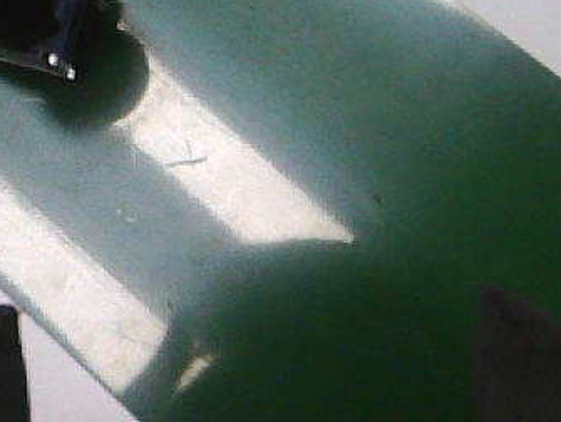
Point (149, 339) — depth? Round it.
23 centimetres
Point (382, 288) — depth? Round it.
23 centimetres
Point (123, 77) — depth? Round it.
24 centimetres
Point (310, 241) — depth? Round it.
23 centimetres
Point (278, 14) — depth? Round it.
24 centimetres
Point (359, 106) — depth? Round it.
23 centimetres
